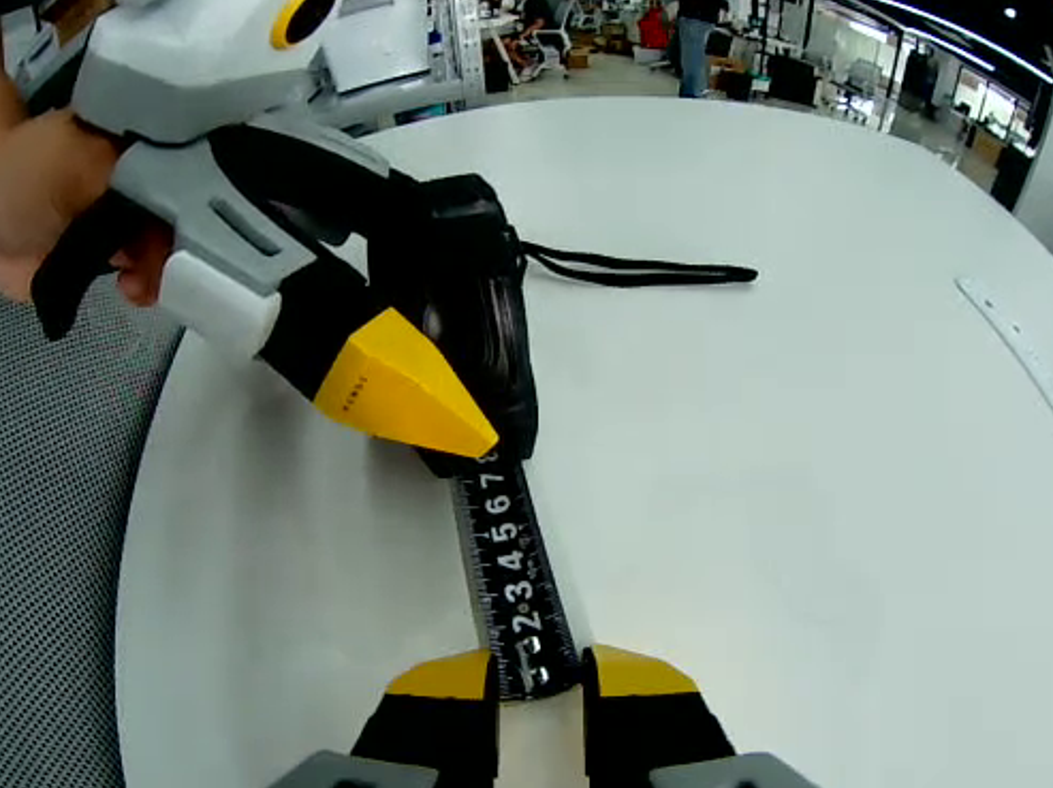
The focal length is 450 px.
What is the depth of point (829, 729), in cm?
10.1
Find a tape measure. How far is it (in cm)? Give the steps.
Pixel: (517, 603)
Opposite edges: (473, 589), (550, 566)
Apparent size = sqrt((550 - 473)^2 + (589 - 566)^2) = 80 px
True size ≈ 2.3 cm
Distance from the camera = focal length * true size / apparent size = 450 * 2.3 / 80 = 12.9 cm
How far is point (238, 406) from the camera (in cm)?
18.7
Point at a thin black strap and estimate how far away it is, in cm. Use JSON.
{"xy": [658, 274], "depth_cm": 21.5}
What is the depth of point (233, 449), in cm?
17.3
